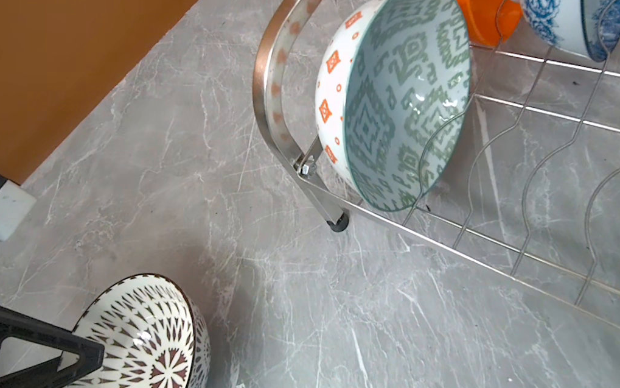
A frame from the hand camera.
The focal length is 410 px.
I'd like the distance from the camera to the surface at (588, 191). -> Maybe 26.0 cm.
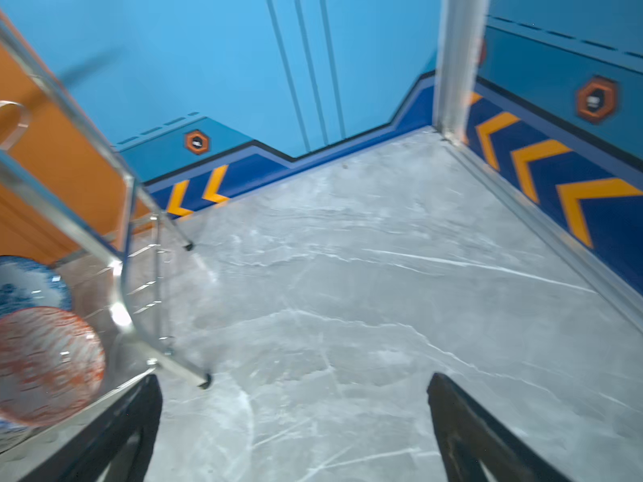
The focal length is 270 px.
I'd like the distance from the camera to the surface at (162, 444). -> Maybe 28.2 cm.
